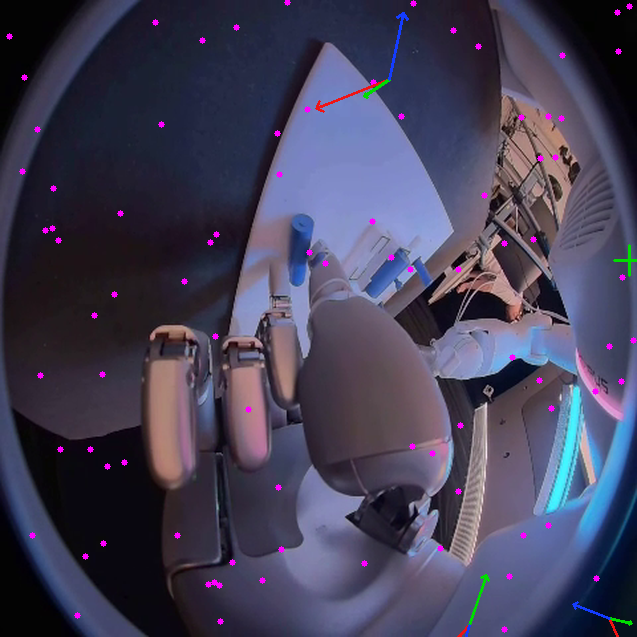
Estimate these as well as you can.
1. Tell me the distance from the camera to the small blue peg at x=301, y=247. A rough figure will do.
roughly 0.11m
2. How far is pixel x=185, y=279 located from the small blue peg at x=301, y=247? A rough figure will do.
roughly 0.08m
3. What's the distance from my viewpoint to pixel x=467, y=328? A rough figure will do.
roughly 0.33m
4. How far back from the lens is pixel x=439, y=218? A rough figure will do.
roughly 0.22m
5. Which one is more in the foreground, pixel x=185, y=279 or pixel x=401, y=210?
pixel x=185, y=279
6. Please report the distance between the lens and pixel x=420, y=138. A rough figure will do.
roughly 0.10m
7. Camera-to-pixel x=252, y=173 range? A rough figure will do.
roughly 0.08m
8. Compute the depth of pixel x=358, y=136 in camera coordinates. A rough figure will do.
roughly 0.08m
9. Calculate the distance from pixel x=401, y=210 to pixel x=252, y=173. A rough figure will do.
roughly 0.15m
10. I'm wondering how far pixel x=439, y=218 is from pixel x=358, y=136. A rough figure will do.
roughly 0.22m
